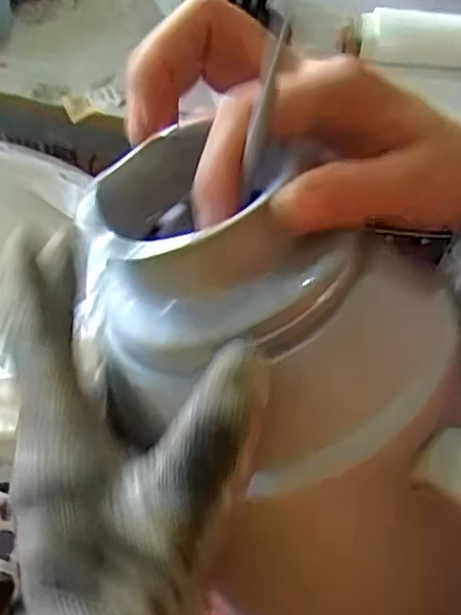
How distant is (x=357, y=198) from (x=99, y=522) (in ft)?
0.427

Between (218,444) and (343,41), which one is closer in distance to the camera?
(218,444)

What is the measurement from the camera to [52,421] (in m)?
0.198

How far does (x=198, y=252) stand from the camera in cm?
19.5

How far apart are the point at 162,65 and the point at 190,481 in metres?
0.137

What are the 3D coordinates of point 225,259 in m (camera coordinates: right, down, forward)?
(-0.002, -0.014, 0.198)

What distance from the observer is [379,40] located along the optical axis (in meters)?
0.652

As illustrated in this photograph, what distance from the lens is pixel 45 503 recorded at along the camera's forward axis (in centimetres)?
19.2

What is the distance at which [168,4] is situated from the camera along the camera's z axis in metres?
0.697

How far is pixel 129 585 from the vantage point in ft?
0.602

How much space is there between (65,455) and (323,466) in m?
0.082

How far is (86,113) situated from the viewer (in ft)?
1.983

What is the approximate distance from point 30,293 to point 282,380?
0.092 meters

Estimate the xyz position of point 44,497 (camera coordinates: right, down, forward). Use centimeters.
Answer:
(-5.7, 5.9, 19.3)

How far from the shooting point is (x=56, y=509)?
19.2 centimetres

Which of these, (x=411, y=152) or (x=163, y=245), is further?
(x=411, y=152)

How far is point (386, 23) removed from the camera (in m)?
0.638

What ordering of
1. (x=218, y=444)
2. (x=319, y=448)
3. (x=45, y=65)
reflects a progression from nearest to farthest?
(x=218, y=444) < (x=319, y=448) < (x=45, y=65)

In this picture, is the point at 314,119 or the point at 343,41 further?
the point at 343,41

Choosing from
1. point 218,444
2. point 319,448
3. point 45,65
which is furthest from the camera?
point 45,65

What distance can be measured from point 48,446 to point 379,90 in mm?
164

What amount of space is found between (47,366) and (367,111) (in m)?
0.139

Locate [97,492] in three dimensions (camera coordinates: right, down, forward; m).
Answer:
(-0.041, 0.057, 0.193)
